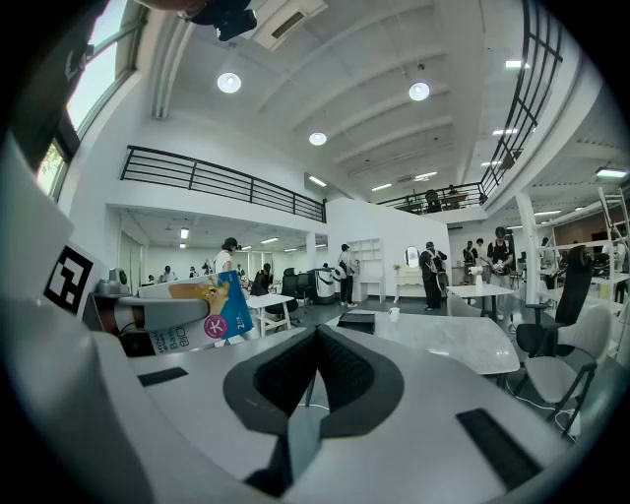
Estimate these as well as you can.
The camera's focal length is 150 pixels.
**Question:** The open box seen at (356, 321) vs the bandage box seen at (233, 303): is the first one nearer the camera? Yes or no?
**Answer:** no

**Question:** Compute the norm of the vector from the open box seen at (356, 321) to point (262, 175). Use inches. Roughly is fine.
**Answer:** Roughly 176 inches in a straight line.

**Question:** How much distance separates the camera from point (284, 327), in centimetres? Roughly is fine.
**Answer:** Maybe 266 centimetres.

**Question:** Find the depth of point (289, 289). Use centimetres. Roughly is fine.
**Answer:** 273 centimetres.

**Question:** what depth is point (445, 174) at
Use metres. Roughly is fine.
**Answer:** About 5.92 metres from the camera.

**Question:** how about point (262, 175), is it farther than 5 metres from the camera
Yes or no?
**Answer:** no

